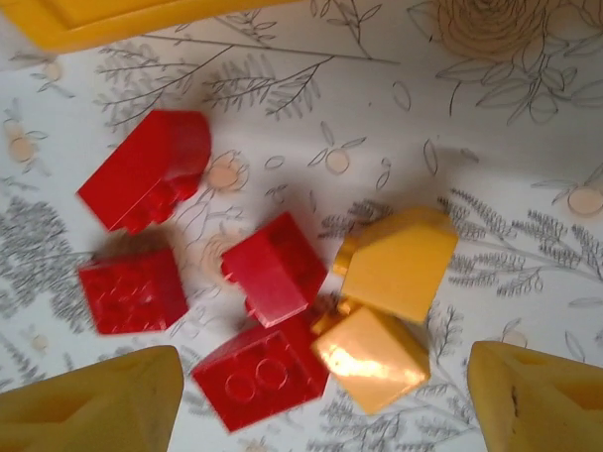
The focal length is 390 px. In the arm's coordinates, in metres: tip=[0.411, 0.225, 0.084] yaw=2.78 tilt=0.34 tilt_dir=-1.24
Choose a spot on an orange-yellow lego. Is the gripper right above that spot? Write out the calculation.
Orange-yellow lego: pixel (393, 266)
Where the gripper would land: (347, 301)
Error right in the image ≈ 0.014 m
Error up in the image ≈ 0.014 m
Image right, in the arm's axes = (cos(yaw), sin(yaw)) = (cos(2.78), sin(2.78)) = (-0.935, 0.354)
Image up, in the arm's axes = (-sin(yaw), cos(yaw)) = (-0.354, -0.935)
Move = error right * image right + error up * image up = 0.014 * (-0.935, 0.354) + 0.014 * (-0.354, -0.935) = (-0.018, -0.008) m
Goal = tip + move = (0.411, 0.225) + (-0.018, -0.008) = (0.393, 0.217) m
Length of the move = sqrt((-0.018)^2 + (-0.008)^2) = 0.01970 m
Lined up (within 0.02 m)? 0.01970 < 0.02, so yes
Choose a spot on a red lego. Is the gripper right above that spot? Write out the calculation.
Red lego: pixel (153, 171)
Where the gripper would land: (347, 301)
Error right in the image ≈ -0.068 m
Error up in the image ≈ 0.043 m
Image right, in the arm's axes = (cos(yaw), sin(yaw)) = (cos(2.78), sin(2.78)) = (-0.935, 0.354)
Image up, in the arm's axes = (-sin(yaw), cos(yaw)) = (-0.354, -0.935)
Move = error right * image right + error up * image up = -0.068 * (-0.935, 0.354) + 0.043 * (-0.354, -0.935) = (0.048, -0.064) m
Goal = tip + move = (0.411, 0.225) + (0.048, -0.064) = (0.459, 0.161) m
Length of the move = sqrt(0.048^2 + (-0.064)^2) = 0.080 m
Lined up (within 0.02 m)? 0.080 >= 0.02, so no
